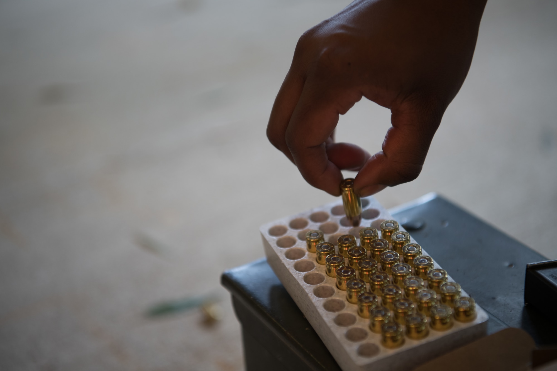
- Tell me how far into the scene the white foam ammunition tray sits, measured from the camera. I need it in centimetres. Leave out the unit.
= 37.2
- what depth is the gold cartridge case located at [351, 202] at
I need it in centimetres. Leave out the unit.
= 41.3
- What distance separates the gold cartridge case located at [351, 202] from the white foam ammunition tray located at [333, 300]? I need it in centimetres. Leave out the unit.
= 6.4
